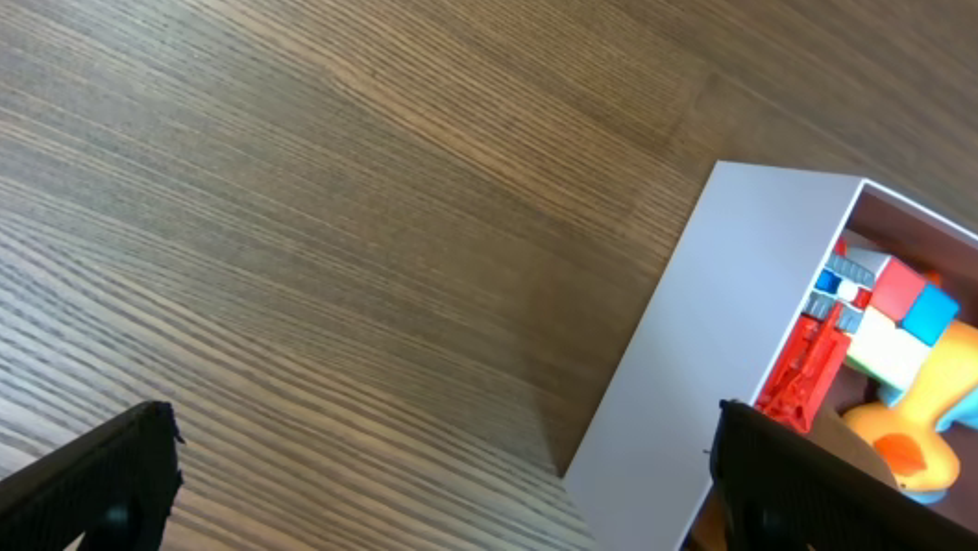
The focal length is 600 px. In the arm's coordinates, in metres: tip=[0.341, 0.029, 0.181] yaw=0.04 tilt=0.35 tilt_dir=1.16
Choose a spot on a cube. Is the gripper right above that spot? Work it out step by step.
Cube: pixel (934, 309)
Going straight down, the gripper lands at: (383, 233)
Error right in the image ≈ 0.255 m
Error up in the image ≈ -0.034 m
Image right, in the arm's axes = (cos(yaw), sin(yaw)) = (cos(0.04), sin(0.04)) = (0.999, 0.040)
Image up, in the arm's axes = (-sin(yaw), cos(yaw)) = (-0.040, 0.999)
Move = error right · image right + error up · image up = 0.255 · (0.999, 0.040) + (-0.034) · (-0.040, 0.999) = (0.256, -0.024) m
Target = tip + move = (0.341, 0.029) + (0.256, -0.024) = (0.597, 0.005) m
Length of the move = √(0.256² + (-0.024)²) = 0.257 m
Lined up (within 0.02 m)? 0.257 ≥ 0.02, so no
